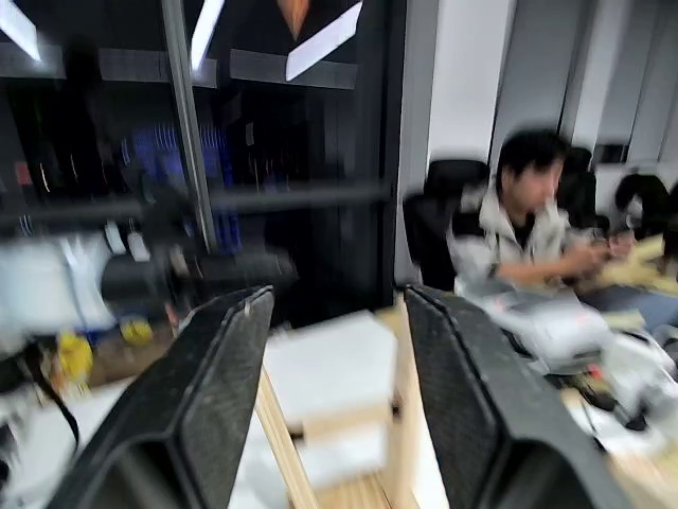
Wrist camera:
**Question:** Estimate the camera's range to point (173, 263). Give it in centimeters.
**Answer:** about 24.2 cm

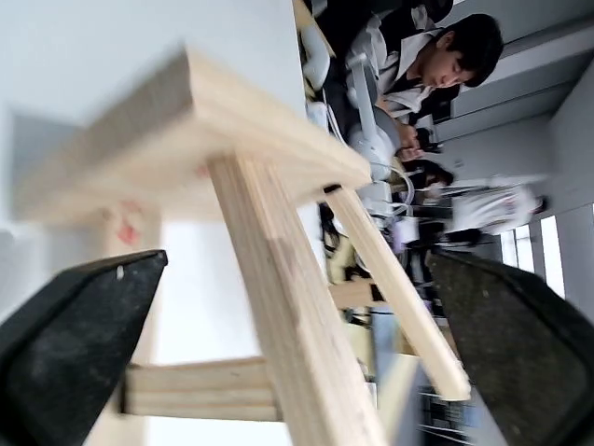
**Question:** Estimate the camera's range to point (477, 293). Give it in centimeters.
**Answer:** about 7.1 cm

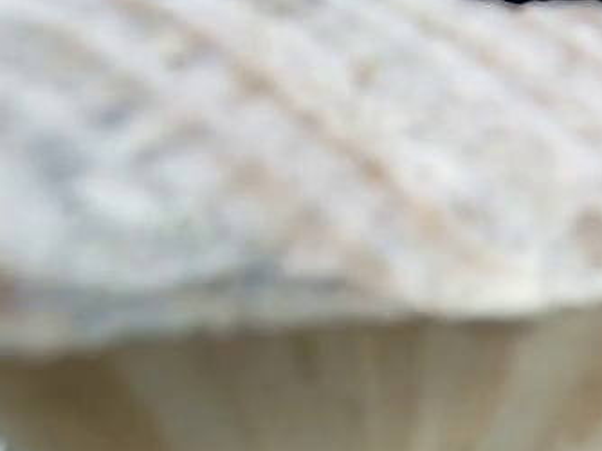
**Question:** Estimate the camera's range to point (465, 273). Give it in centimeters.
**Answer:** about 4.0 cm

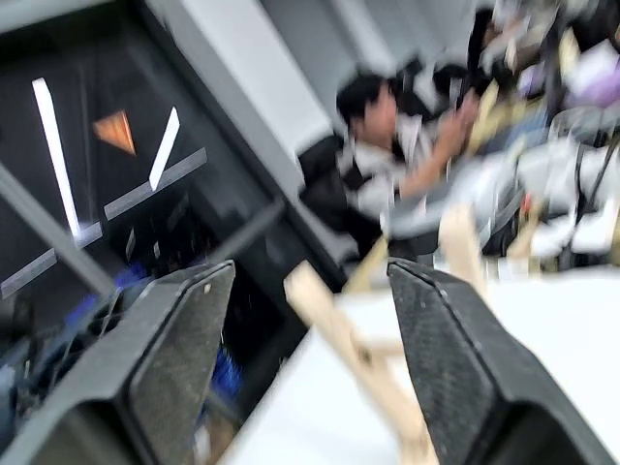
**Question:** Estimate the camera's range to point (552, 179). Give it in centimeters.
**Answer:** about 47.7 cm

